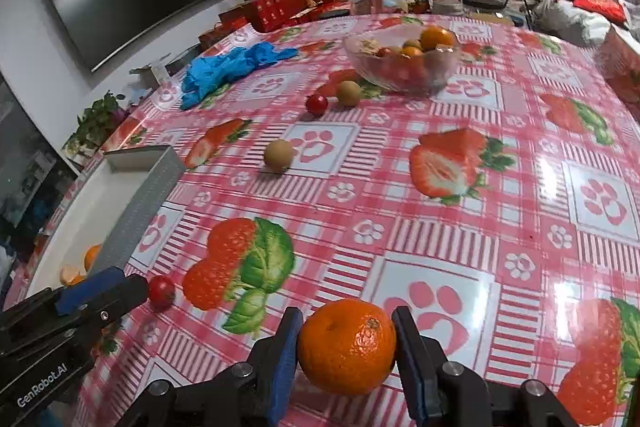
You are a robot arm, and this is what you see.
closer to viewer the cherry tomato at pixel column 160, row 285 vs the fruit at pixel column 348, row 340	the fruit
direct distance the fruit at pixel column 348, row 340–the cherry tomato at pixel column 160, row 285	5.9 inches
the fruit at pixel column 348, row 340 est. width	1.4 inches
